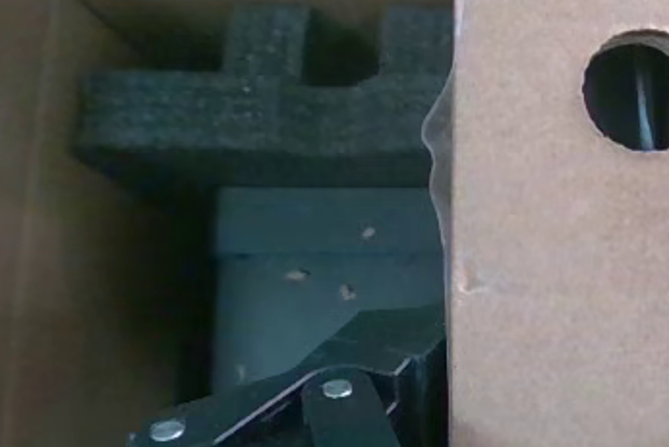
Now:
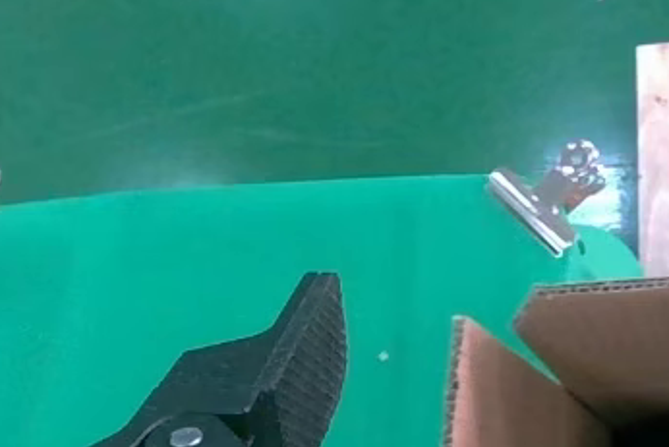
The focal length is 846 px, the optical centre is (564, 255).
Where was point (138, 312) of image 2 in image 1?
out of view
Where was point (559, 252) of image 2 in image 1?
out of view
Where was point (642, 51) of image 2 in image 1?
out of view
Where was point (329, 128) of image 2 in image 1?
out of view
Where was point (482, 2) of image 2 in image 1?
out of view
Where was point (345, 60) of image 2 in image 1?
out of view
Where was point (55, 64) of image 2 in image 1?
out of view
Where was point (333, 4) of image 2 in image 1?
out of view
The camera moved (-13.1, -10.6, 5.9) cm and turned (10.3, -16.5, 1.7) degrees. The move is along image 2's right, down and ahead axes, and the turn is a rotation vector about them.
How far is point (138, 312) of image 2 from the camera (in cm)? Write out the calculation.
Same point in image 1: out of view, so can't triangulate
Estimated depth ≈ 59.3 cm
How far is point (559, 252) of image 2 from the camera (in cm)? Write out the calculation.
Same point in image 1: out of view, so can't triangulate
Estimated depth ≈ 53.2 cm
